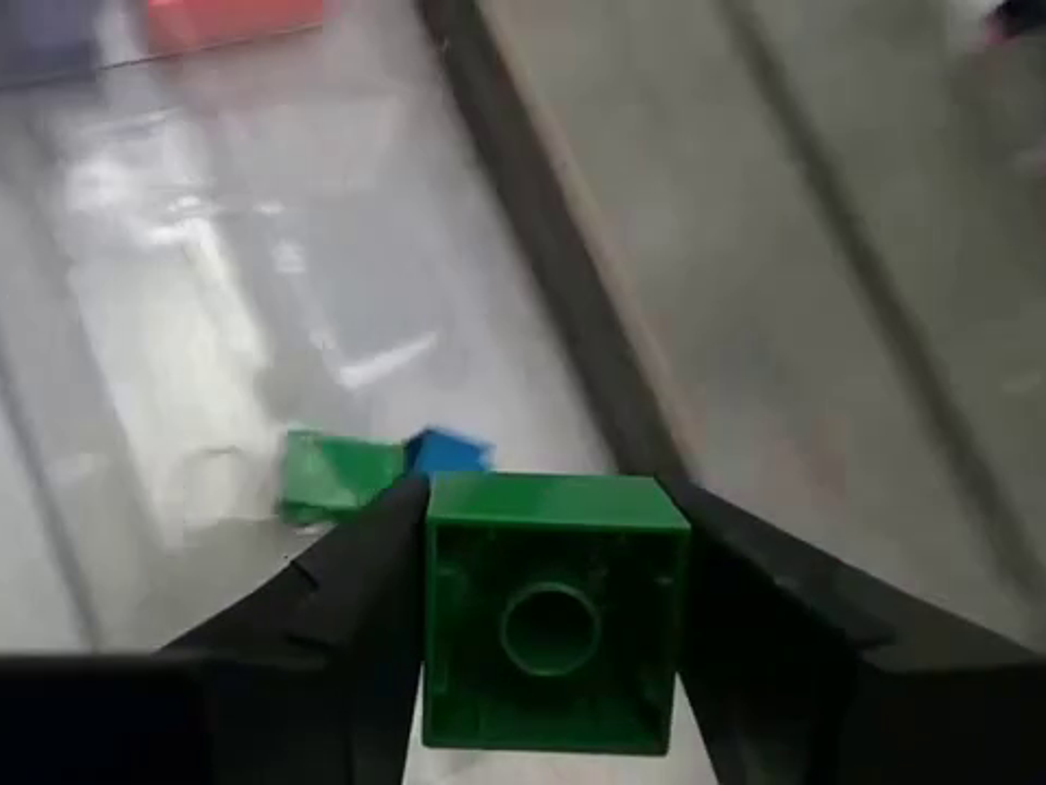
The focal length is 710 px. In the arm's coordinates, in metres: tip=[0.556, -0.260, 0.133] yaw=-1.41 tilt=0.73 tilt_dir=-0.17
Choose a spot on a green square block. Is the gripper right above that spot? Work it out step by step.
Green square block: pixel (554, 611)
Spot straight below the gripper: (530, 516)
Error right in the picture ≈ -0.003 m
Error up in the picture ≈ -0.014 m
Picture right, in the arm's axes = (cos(yaw), sin(yaw)) = (cos(-1.41), sin(-1.41)) = (0.160, -0.987)
Picture up, in the arm's axes = (-sin(yaw), cos(yaw)) = (0.987, 0.160)
Move = error right × picture right + error up × picture up = -0.003 × (0.160, -0.987) + (-0.014) × (0.987, 0.160) = (-0.014, 0.001) m
New position = tip + move = (0.556, -0.260) + (-0.014, 0.001) = (0.542, -0.259) m
Length of the move = √((-0.014)² + 0.001²) = 0.014 m
Lined up (within 0.02 m)? 0.014 < 0.02, so yes
